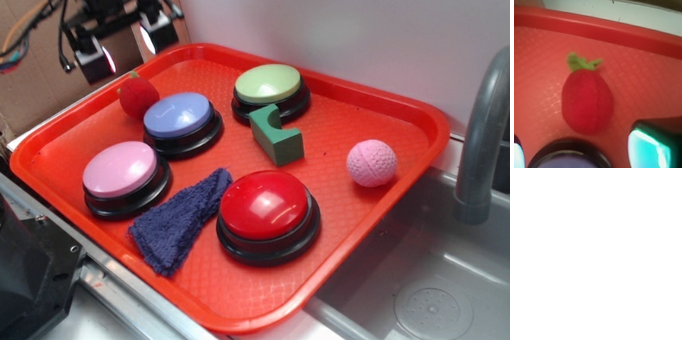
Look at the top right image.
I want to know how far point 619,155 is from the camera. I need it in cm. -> It's about 14.3 cm away.
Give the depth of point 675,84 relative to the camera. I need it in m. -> I'd estimate 0.164 m.
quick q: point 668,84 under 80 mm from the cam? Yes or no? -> no
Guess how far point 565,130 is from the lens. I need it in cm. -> 14.3 cm, roughly.
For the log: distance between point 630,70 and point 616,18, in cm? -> Best guess: 6.8 cm.
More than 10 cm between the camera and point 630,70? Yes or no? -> yes
